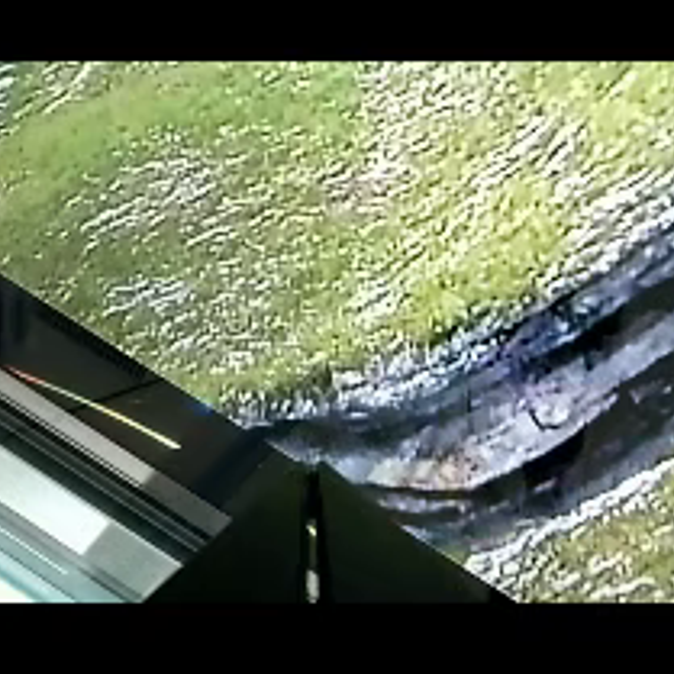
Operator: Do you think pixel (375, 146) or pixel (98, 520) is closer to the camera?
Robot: Closer: pixel (375, 146)
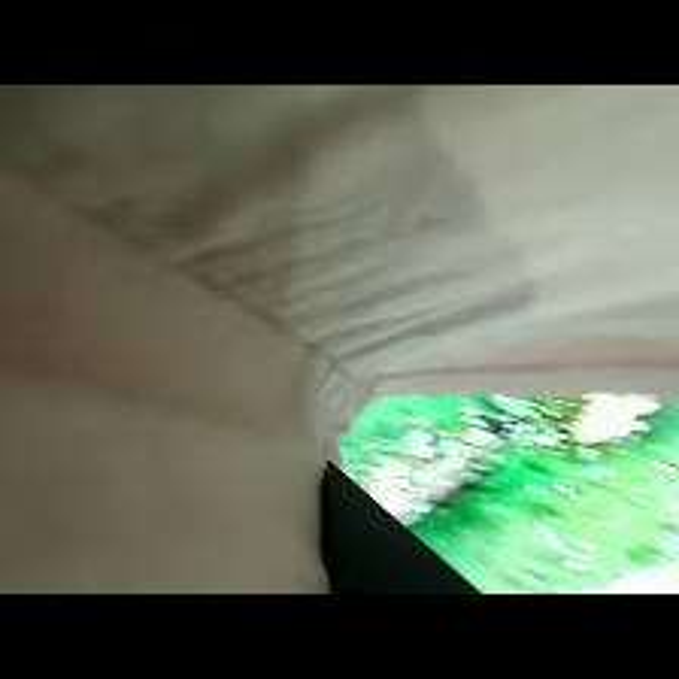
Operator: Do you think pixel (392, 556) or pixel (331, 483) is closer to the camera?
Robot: Closer: pixel (392, 556)
